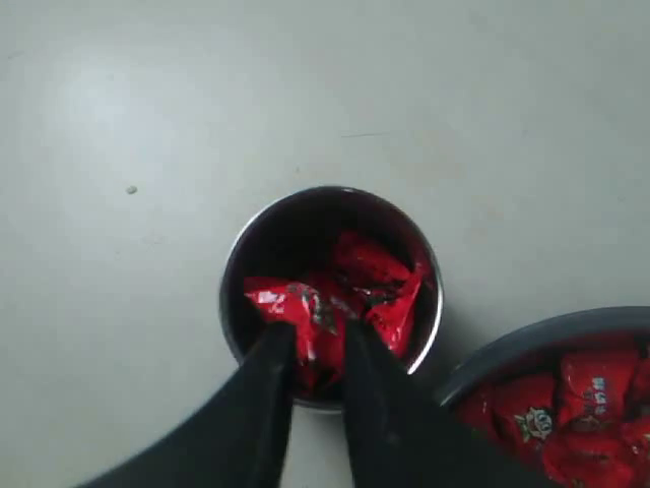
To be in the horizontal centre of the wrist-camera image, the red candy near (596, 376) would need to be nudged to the left.
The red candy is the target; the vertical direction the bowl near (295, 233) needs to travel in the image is down.
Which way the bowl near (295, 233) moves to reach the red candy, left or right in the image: right.
